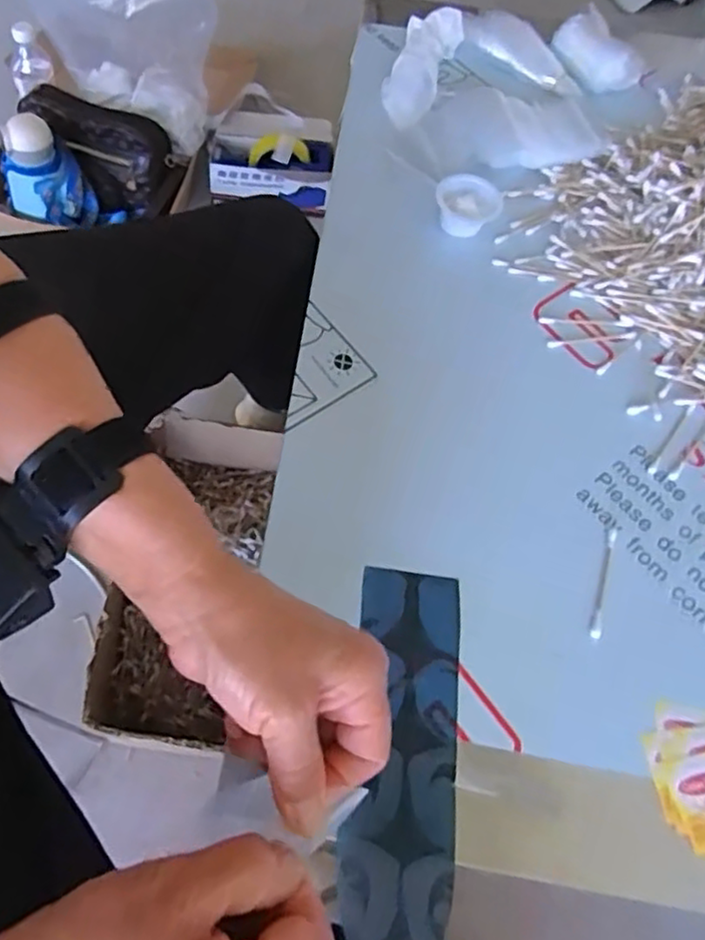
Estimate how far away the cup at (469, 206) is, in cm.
56.1
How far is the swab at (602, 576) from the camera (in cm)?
42.0
